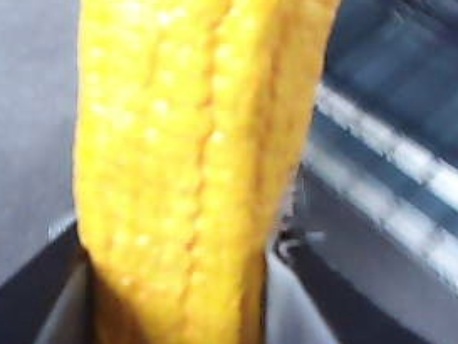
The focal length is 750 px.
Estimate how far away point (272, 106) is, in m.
0.105
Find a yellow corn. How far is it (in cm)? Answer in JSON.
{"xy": [200, 98], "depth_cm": 10.1}
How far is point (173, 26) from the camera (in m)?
0.099
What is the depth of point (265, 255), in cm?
11.6
